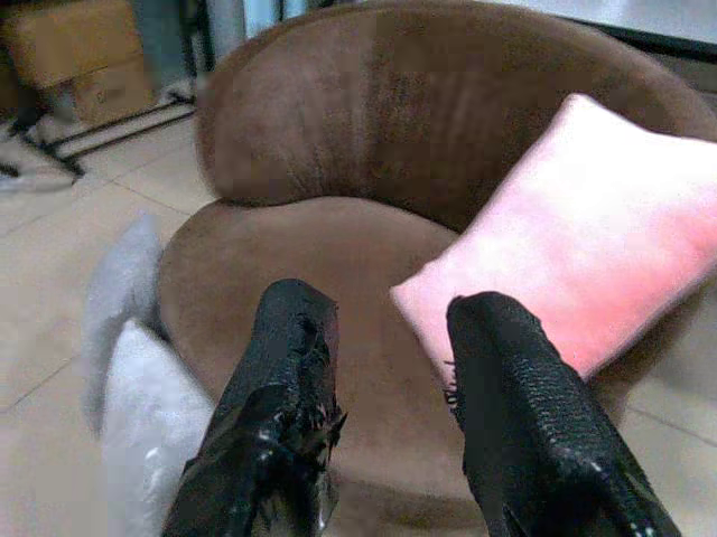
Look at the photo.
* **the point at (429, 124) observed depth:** 0.815 meters.
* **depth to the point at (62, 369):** 1.011 meters.
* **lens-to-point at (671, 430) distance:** 0.991 meters.
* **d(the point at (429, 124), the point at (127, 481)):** 0.703 meters.
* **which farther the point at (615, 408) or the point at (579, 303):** The point at (615, 408).
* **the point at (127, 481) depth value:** 0.524 meters.
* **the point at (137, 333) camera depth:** 0.663 meters.
